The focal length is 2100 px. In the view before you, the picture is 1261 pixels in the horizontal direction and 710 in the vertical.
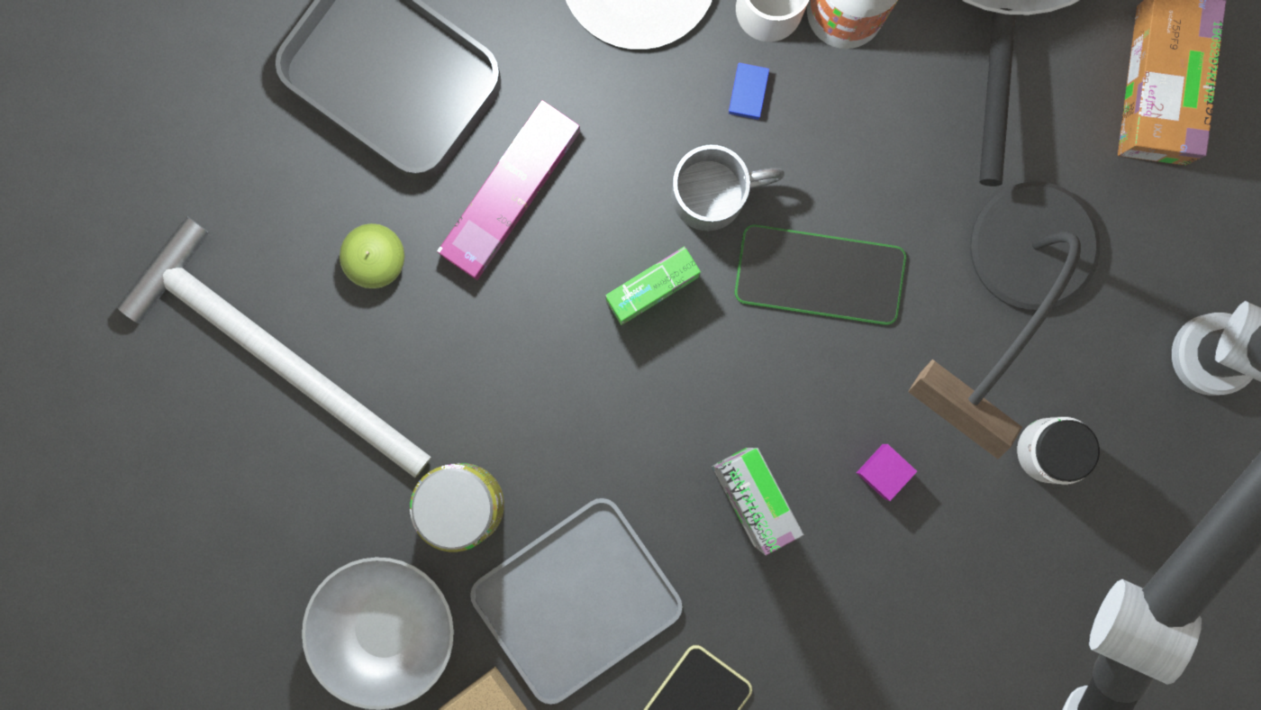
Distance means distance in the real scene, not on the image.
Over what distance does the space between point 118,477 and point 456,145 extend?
0.457m

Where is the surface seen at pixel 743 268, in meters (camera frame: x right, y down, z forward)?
(0.109, -0.083, 2.024)

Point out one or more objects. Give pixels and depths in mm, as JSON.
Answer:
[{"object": "phone", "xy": [820, 275], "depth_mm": 2024}, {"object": "jar", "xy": [1058, 450], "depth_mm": 1931}]

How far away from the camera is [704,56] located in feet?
6.695

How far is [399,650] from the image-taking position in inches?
79.21

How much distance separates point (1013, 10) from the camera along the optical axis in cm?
200.0

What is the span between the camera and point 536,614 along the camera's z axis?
2015mm

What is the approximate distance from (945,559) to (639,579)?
295 millimetres

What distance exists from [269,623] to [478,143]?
0.505 m

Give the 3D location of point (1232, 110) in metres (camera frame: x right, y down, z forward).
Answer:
(0.586, -0.238, 2.040)

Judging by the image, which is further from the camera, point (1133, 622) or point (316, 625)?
point (316, 625)

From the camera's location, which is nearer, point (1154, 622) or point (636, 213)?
point (1154, 622)

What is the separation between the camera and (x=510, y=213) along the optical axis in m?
1.997

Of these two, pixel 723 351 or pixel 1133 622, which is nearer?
pixel 1133 622

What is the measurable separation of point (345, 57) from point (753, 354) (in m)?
0.490

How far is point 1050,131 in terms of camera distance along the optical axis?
203.8cm

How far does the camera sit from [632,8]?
2038 mm

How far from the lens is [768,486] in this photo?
1.843m
